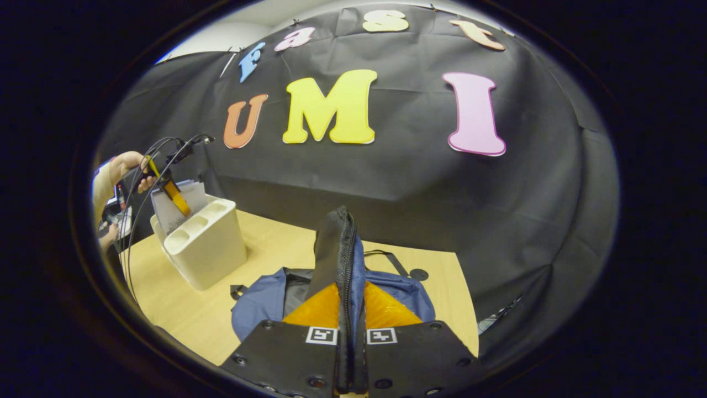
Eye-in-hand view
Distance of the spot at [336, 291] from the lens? ~11.1 centimeters
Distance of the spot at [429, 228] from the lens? ~53.2 centimeters
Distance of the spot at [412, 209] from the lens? ~51.6 centimeters
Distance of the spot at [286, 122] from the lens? ~56.1 centimeters
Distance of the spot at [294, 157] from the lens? ~58.7 centimeters
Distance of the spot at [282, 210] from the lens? ~67.8 centimeters
